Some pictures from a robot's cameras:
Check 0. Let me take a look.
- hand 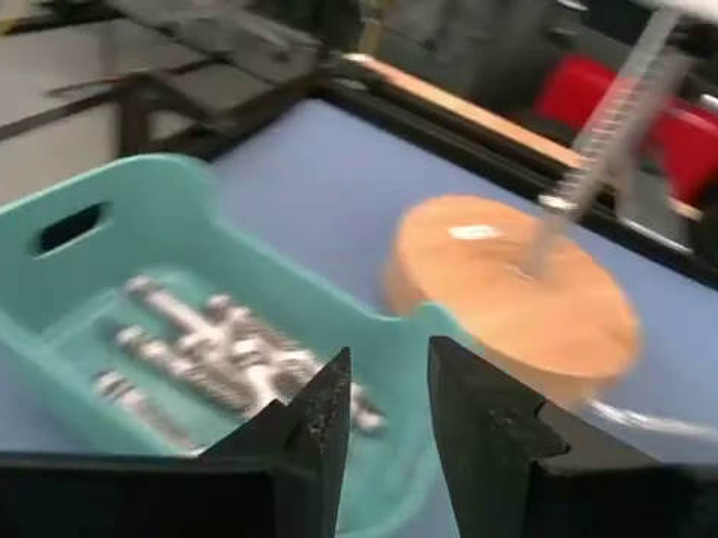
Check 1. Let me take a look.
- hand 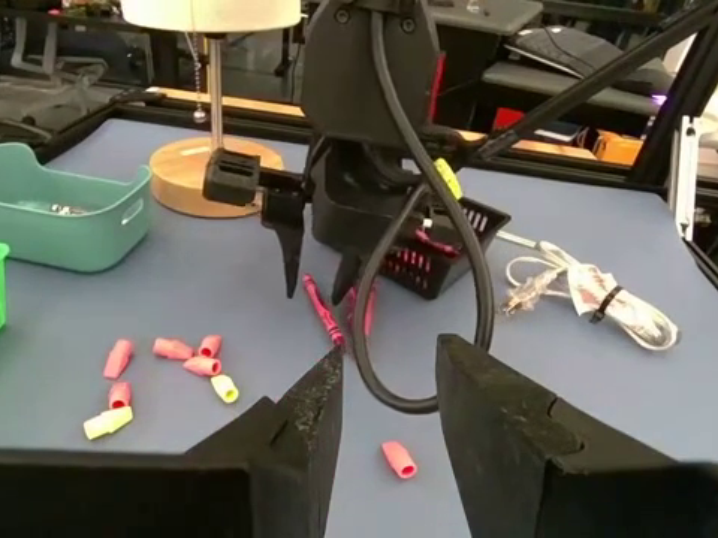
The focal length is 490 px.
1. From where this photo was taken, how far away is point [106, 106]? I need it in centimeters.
about 64 centimeters
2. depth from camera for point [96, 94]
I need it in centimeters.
about 280 centimeters
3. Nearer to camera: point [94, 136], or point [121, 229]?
point [121, 229]
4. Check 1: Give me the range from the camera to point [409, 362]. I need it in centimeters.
about 34 centimeters
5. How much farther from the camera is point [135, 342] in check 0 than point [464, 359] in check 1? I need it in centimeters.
10 centimeters
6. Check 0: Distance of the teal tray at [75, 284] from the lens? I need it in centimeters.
about 19 centimeters
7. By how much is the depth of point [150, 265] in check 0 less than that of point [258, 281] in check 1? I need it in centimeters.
18 centimeters
